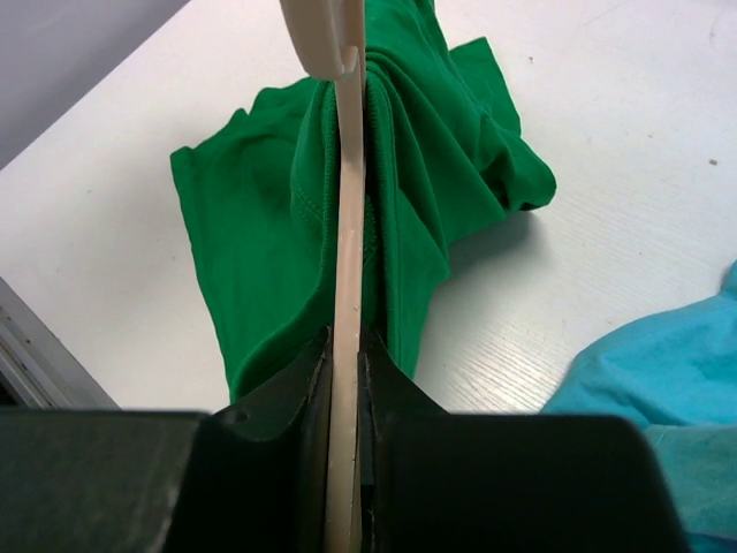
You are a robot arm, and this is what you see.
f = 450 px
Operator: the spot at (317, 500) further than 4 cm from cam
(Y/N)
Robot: Y
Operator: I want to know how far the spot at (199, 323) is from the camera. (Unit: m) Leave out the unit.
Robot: 0.423
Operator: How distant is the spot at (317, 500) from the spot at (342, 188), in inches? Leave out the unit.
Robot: 3.2
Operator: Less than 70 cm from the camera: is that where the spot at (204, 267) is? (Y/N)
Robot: Y
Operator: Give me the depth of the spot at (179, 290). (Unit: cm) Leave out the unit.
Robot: 44.4
